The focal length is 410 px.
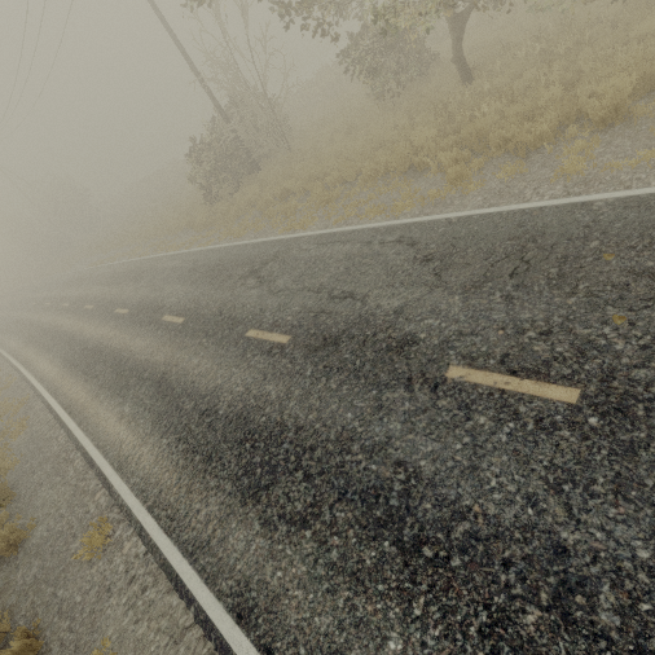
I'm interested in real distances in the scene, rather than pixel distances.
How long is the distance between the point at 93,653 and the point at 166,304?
379 inches

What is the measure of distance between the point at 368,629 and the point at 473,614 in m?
0.97

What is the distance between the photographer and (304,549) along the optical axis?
458cm

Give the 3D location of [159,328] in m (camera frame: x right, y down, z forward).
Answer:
(-4.79, 0.02, 12.19)

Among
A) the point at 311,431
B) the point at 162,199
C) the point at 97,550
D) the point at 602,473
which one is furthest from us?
the point at 162,199

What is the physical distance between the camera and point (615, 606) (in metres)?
2.83

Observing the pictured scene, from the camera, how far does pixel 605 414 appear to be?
12.2 feet

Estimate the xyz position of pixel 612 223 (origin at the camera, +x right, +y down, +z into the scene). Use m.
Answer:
(3.88, -1.41, 5.41)

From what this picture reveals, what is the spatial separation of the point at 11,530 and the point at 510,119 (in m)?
13.4

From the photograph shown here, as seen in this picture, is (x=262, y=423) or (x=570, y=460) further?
(x=262, y=423)

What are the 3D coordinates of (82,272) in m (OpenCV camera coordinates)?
(-16.91, -3.82, 29.59)

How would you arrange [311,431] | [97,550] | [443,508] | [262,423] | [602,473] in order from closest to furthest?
[602,473] < [443,508] < [311,431] < [262,423] < [97,550]

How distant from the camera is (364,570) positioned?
13.3 ft

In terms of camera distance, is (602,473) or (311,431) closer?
(602,473)

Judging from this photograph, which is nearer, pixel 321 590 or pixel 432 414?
pixel 321 590

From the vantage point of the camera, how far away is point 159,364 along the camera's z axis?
10.3 meters

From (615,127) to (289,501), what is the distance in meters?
8.46

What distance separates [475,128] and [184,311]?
8946 millimetres

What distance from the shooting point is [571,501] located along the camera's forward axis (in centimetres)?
340

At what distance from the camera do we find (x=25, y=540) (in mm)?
8508

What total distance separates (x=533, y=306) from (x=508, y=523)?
270cm
